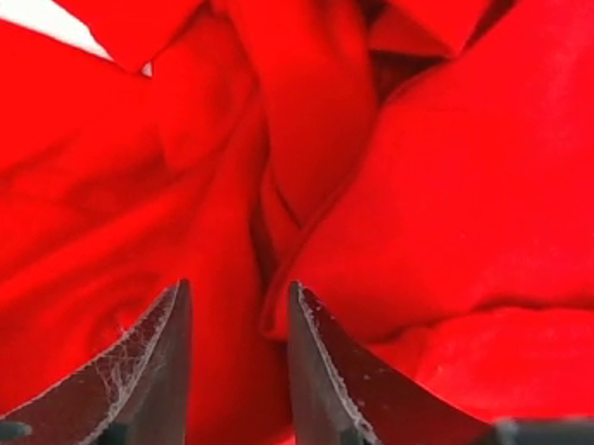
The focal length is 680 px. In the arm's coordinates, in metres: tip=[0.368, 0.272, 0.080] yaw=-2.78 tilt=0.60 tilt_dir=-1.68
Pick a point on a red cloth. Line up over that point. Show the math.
Red cloth: pixel (415, 18)
Going straight down, the gripper lands at: (211, 273)
Offset right in the image ≈ 0.032 m
Offset up in the image ≈ 0.062 m
Image right, in the arm's axes = (cos(yaw), sin(yaw)) = (cos(-2.78), sin(-2.78)) = (-0.935, -0.354)
Image up, in the arm's axes = (-sin(yaw), cos(yaw)) = (0.354, -0.935)
Move = offset right × image right + offset up × image up = 0.032 × (-0.935, -0.354) + 0.062 × (0.354, -0.935) = (-0.008, -0.069) m
Goal = tip + move = (0.368, 0.272) + (-0.008, -0.069) = (0.360, 0.203) m
Length of the move = √((-0.008)² + (-0.069)²) = 0.069 m
Lined up before the move (within 0.02 m)? 0.069 ≥ 0.02, so no
